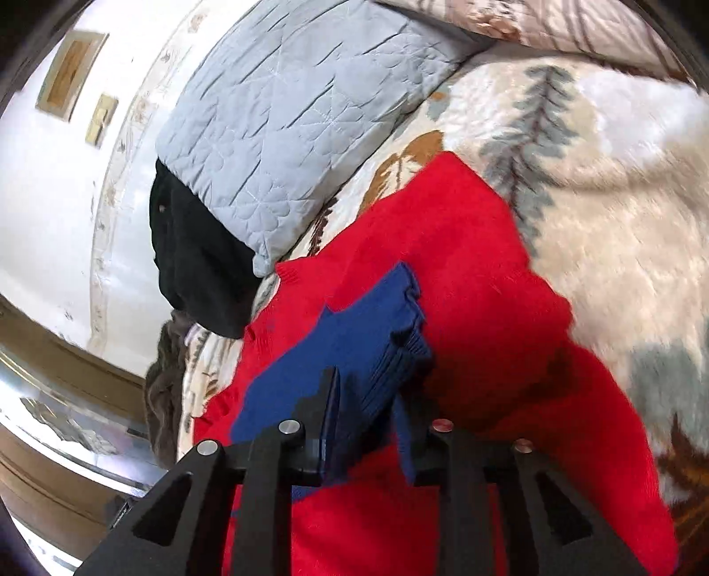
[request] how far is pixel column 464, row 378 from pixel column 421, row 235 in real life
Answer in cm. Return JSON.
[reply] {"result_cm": 7.9}
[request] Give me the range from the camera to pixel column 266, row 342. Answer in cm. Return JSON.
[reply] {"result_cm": 27.3}
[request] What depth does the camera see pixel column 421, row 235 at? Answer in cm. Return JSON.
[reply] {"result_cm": 14.1}
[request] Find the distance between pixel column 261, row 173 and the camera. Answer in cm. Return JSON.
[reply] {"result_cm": 30.5}
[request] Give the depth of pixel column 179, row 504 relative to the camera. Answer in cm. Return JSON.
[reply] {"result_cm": 4.4}
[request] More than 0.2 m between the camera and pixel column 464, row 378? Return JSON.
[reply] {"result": false}
